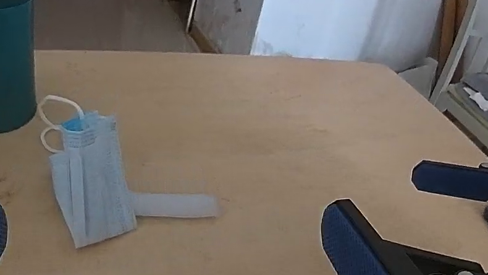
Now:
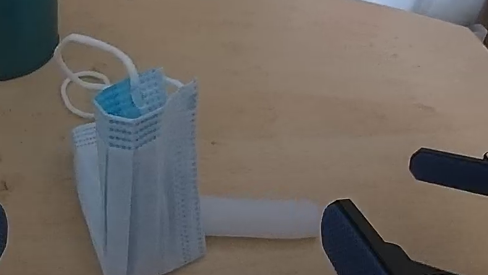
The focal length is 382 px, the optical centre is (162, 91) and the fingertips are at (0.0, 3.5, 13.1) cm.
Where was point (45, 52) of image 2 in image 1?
[29, 113]
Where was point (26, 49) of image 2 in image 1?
[17, 112]
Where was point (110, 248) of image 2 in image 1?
[75, 221]
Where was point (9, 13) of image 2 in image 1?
[5, 88]
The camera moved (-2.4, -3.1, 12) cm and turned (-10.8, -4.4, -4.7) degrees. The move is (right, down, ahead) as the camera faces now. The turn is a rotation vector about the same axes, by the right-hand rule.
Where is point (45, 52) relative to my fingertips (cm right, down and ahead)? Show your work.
In image 1: (29, 113)
Lens distortion: too large to triangulate
Depth ≈ 25.4 cm
Right of the camera ≈ -8.1 cm
Down from the camera ≈ -2.7 cm
Offset = (right, down, depth) − fingertips = (-8.1, -2.7, 25.4) − (0.0, 3.5, 13.1) = (-8.1, -6.2, 12.3) cm
Would the fingertips close on that exact spot? no
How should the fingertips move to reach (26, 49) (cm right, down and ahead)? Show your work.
In image 1: (17, 112)
Lens distortion: too large to triangulate
Depth ≈ 23.7 cm
Right of the camera ≈ -8.9 cm
Down from the camera ≈ -2.7 cm
Offset = (right, down, depth) − fingertips = (-8.9, -2.7, 23.7) − (0.0, 3.5, 13.1) = (-8.9, -6.2, 10.6) cm
Would the fingertips close on that exact spot? no
